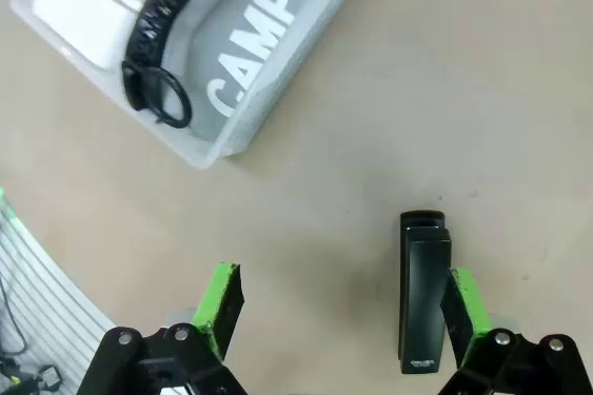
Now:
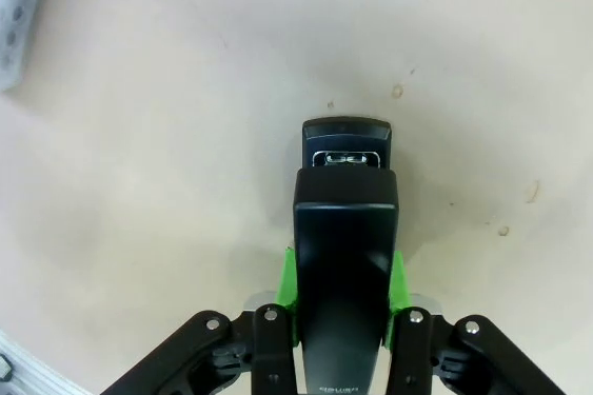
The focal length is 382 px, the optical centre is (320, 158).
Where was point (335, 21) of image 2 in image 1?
[448, 155]
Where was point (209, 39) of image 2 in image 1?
[382, 154]
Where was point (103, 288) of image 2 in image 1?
[264, 297]
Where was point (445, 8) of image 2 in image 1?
[502, 153]
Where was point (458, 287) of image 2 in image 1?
[497, 311]
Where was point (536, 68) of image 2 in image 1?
[546, 186]
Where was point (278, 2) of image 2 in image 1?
[421, 141]
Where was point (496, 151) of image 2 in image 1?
[522, 229]
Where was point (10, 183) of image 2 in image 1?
[207, 215]
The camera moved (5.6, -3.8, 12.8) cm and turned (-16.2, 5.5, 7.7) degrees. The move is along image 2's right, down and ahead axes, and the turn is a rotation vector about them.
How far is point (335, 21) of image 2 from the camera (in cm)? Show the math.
Match in image 1: (448, 155)
Lens distortion: too large to triangulate
Depth ≈ 13.4 cm
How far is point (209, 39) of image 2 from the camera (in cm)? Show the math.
Match in image 1: (382, 154)
Lens distortion: too large to triangulate
Depth ≈ 13.8 cm
